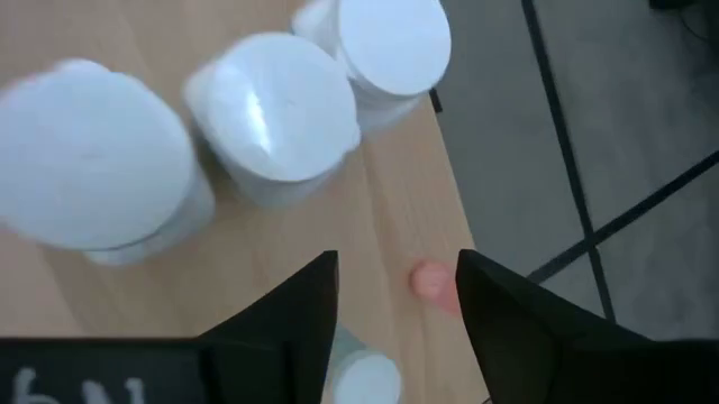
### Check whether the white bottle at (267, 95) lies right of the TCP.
no

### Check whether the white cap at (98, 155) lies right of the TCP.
no

